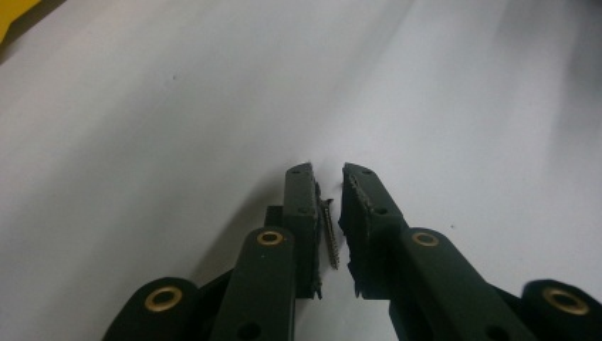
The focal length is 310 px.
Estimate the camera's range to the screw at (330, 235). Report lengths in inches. approx. 4.4 inches
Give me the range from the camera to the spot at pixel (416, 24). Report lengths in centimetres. approx. 16.2 centimetres
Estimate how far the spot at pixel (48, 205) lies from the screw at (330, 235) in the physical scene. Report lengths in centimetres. approx. 9.7 centimetres
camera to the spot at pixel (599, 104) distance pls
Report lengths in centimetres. approx. 15.8 centimetres
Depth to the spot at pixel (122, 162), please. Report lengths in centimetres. approx. 11.3 centimetres
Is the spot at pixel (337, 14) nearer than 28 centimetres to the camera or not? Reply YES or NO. YES
